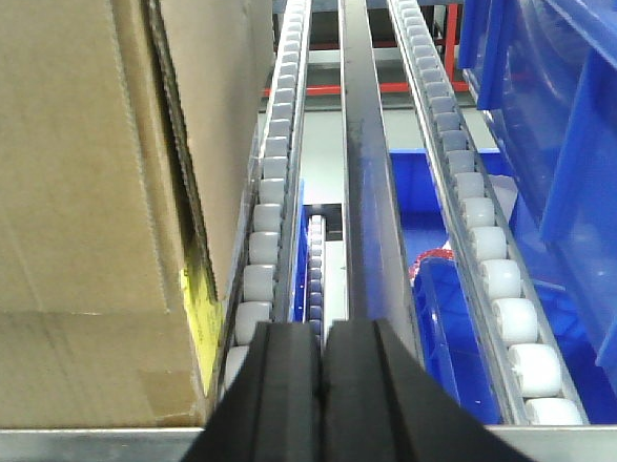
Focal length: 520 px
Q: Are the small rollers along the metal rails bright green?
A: No, they're white or light grey.
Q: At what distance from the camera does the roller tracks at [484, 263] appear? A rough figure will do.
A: Its depth is about 14 in.
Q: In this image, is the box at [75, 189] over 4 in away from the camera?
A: Yes.
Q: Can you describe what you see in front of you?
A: I'm looking along metal rails fitted with rows of pale rollers, like a flow rack. Brown cardboard stands on the left and a blue container is on the right. More blue bins can be seen below, through the gaps between the rails.
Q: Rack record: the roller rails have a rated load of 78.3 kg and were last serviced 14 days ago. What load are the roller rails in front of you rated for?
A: 78.3 kg
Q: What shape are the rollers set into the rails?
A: They are short, rounded cylinders.
